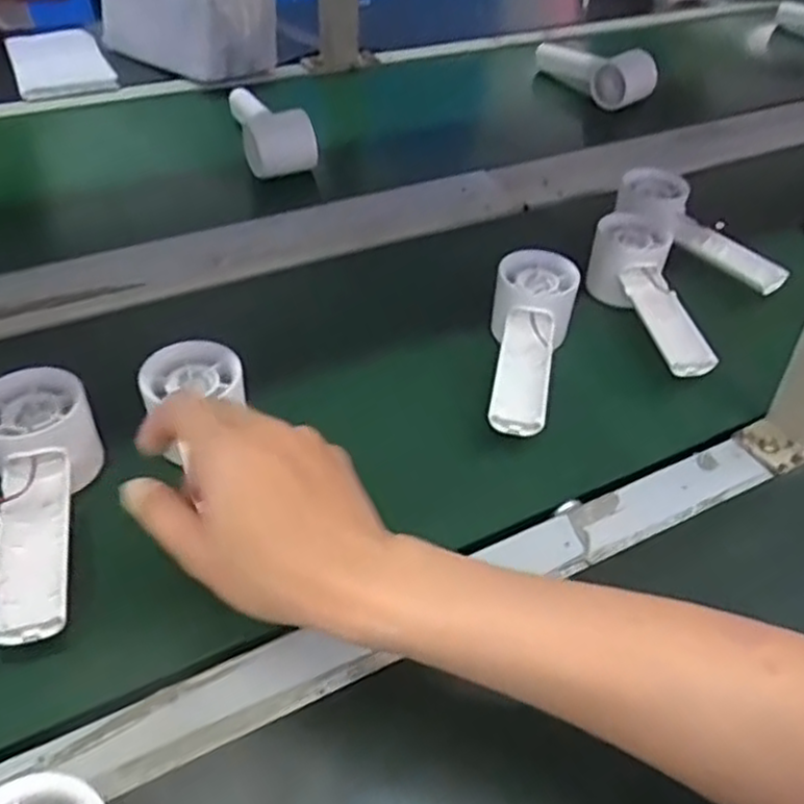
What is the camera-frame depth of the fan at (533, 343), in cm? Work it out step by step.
Edge pixels: (542, 249), (515, 437)
Real span across the line of sight ≈ 13.0 cm
Span in the image = √((542 − 515)² + (437 − 249)²) = 190 px
Focal length ≈ 760 px
Depth = focal length × real span ÷ span in the image = 760 × 13.0 ÷ 190 = 52.0 cm
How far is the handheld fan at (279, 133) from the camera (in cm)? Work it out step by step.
Edge pixels: (241, 87), (272, 179)
Real span across the line of sight ≈ 9.8 cm
Span in the image = √((272 − 241)² + (179 − 87)²) = 97 px
Depth = focal length × real span ÷ span in the image = 760 × 9.8 ÷ 97 = 76.8 cm
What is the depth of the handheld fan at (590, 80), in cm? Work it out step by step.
Edge pixels: (537, 66), (658, 74)
Real span across the line of sight ≈ 15.0 cm
Span in the image = √((658 − 537)² + (74 − 66)²) = 121 px
Depth = focal length × real span ÷ span in the image = 760 × 15.0 ÷ 121 = 94.2 cm
